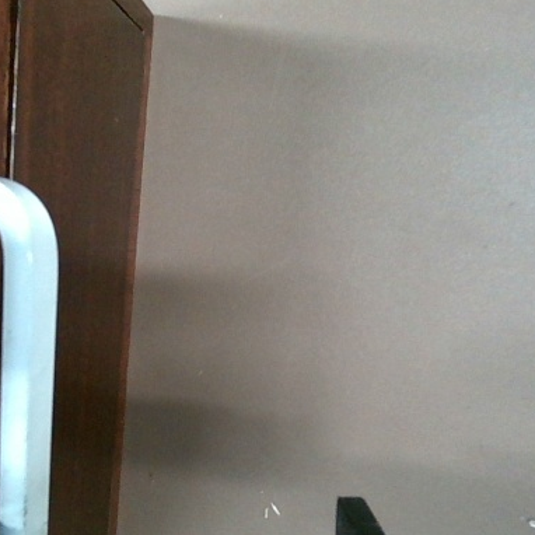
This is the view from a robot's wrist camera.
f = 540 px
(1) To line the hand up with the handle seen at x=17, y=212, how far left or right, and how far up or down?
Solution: 1.3 in to the left and 3.5 in up, then it's aligned.
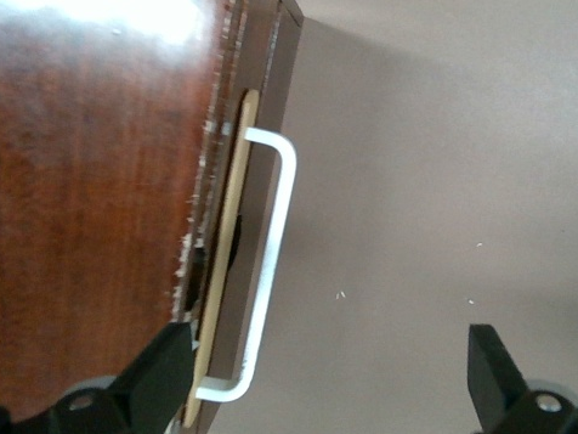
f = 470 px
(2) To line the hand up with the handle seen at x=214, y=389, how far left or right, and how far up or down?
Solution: 3.0 in to the left and 3.1 in down, then it's aligned.
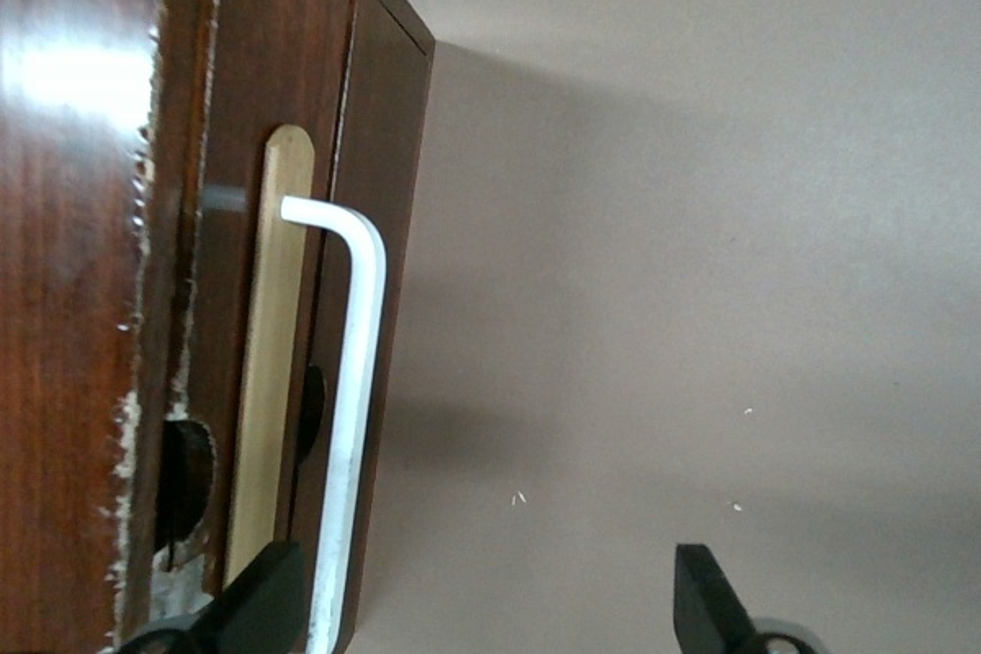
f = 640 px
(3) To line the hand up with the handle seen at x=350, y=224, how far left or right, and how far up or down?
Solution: 1.7 in to the left and 3.7 in up, then it's aligned.
